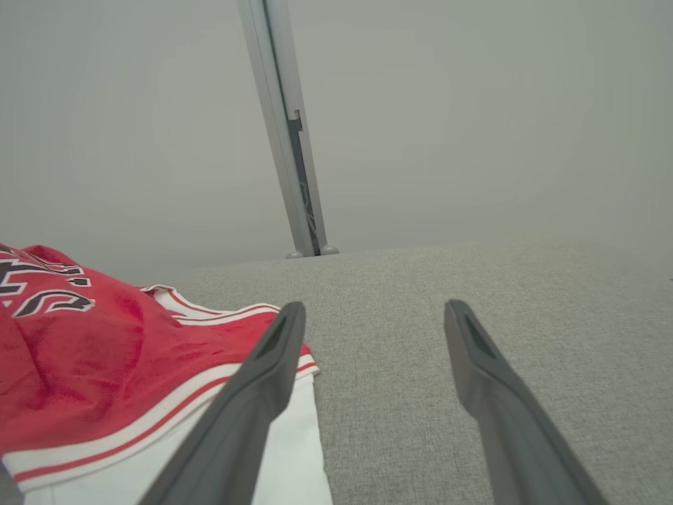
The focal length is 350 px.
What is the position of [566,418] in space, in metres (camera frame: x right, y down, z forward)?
(0.130, 0.094, 0.178)

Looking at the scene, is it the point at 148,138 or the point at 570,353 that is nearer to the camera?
the point at 570,353

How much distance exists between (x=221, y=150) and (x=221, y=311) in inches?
17.06

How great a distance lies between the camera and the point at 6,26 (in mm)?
589

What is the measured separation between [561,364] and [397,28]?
1.857 ft

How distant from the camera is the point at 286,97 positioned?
63.3 centimetres

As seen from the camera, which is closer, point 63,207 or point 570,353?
point 570,353

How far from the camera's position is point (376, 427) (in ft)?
0.622

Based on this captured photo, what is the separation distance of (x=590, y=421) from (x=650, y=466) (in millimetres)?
32

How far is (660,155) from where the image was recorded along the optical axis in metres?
0.624

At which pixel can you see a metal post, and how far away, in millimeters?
(285,140), 659 millimeters

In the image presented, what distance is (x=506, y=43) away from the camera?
569 millimetres

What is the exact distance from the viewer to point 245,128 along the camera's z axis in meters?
0.646

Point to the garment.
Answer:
(62,351)

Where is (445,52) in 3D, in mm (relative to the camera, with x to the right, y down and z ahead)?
(180, -331, 583)

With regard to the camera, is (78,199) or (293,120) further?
(78,199)

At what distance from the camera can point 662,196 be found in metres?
0.657

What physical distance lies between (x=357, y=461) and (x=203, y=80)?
63.6cm

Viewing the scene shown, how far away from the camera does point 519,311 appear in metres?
0.269
